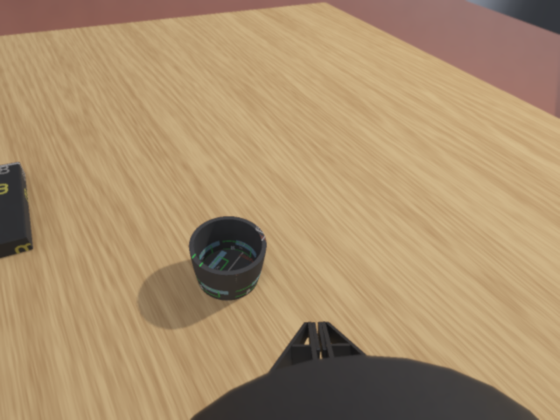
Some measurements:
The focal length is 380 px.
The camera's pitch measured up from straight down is 46 deg.
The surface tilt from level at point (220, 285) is 85 deg.
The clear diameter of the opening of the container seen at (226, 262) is 37 millimetres.
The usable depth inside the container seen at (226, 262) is 24 millimetres.
